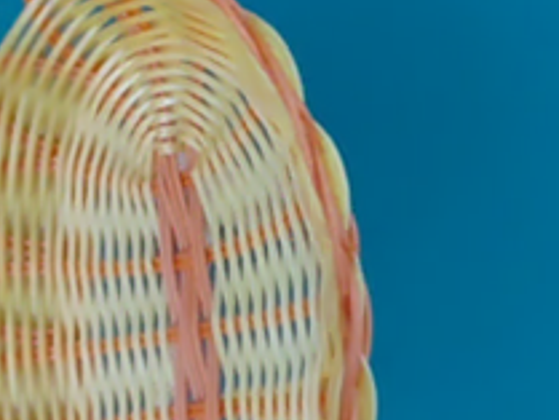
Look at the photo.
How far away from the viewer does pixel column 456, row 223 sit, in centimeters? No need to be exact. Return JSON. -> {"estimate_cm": 48}
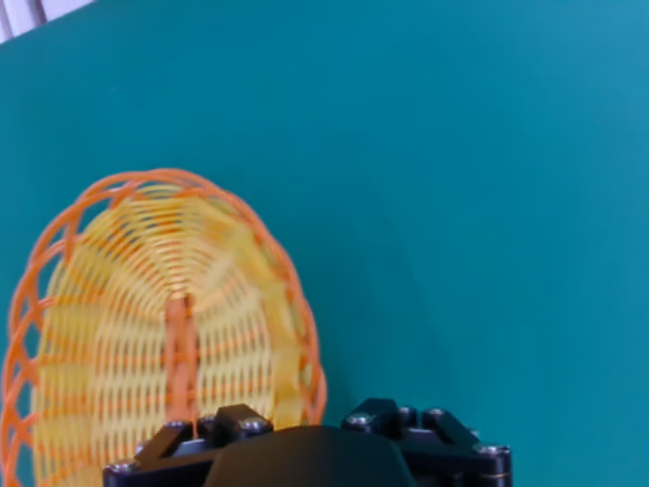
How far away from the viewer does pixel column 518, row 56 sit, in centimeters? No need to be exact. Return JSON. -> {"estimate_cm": 32}
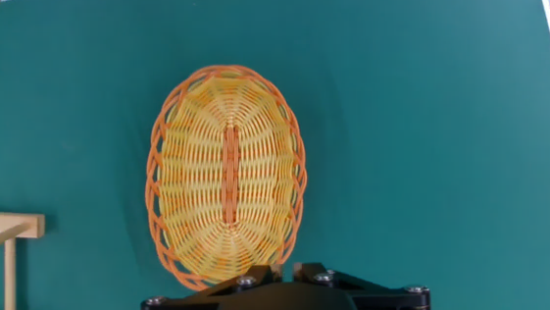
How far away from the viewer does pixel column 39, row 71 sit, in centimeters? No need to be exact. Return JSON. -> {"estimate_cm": 45}
